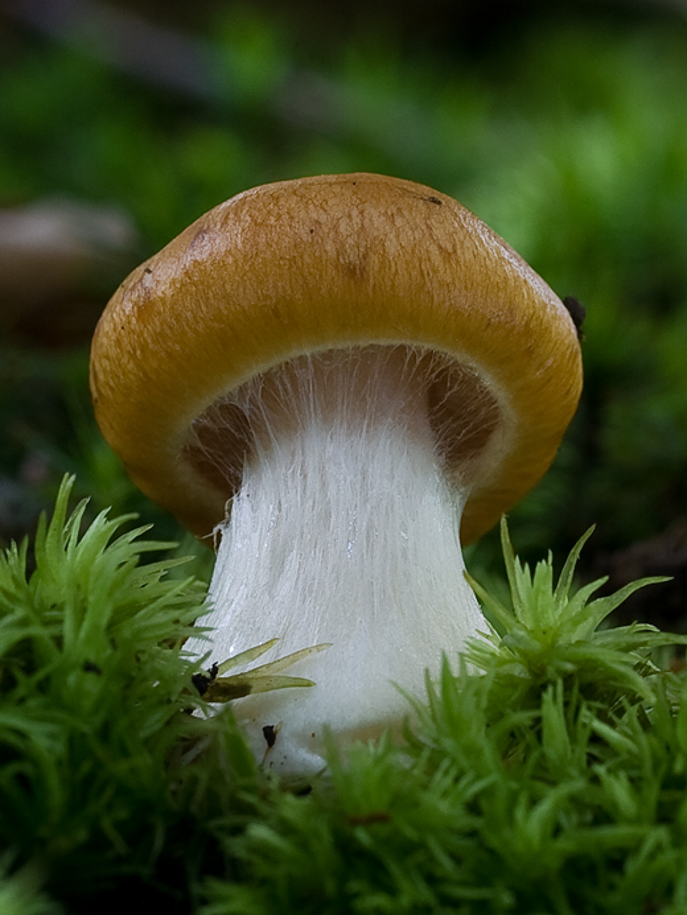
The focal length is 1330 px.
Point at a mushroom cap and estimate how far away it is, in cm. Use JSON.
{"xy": [329, 304], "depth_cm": 12.6}
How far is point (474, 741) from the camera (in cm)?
11.6
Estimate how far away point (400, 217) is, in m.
0.129
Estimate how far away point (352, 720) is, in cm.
12.6
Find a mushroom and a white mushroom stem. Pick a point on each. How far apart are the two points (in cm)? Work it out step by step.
Mushroom: at (334, 428), depth ≈ 13.9 cm
White mushroom stem: at (342, 549), depth ≈ 13.6 cm
Offset in the image plane ≈ 1.2 cm
Depth offset = 13.9 − 13.6 = 0.3 cm
Distance = √(offset in the image plane² + depth offset²) = √(1.2² + 0.3²) = 1.2 cm
